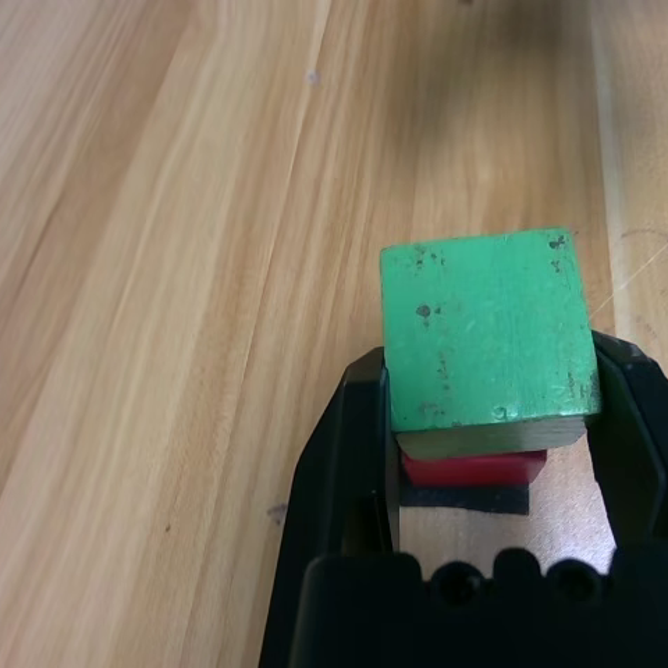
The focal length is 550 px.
Query: 0.03 meters of clearance, enough for the green block @ (x=486, y=323)? (Y/N)
Result: N
Query: Find the distance between the green block @ (x=486, y=323) and the camera. Measure in meters. No need to be exact. Reply in plain English.
Result: The estimated depth of the green block @ (x=486, y=323) from the camera is 0.11 meters.
Query: Guess how far the red block @ (x=511, y=469) is from the lens. Measure in meters. No need to be exact. Reply in plain English.
Result: The red block @ (x=511, y=469) is at a depth of 0.17 meters.
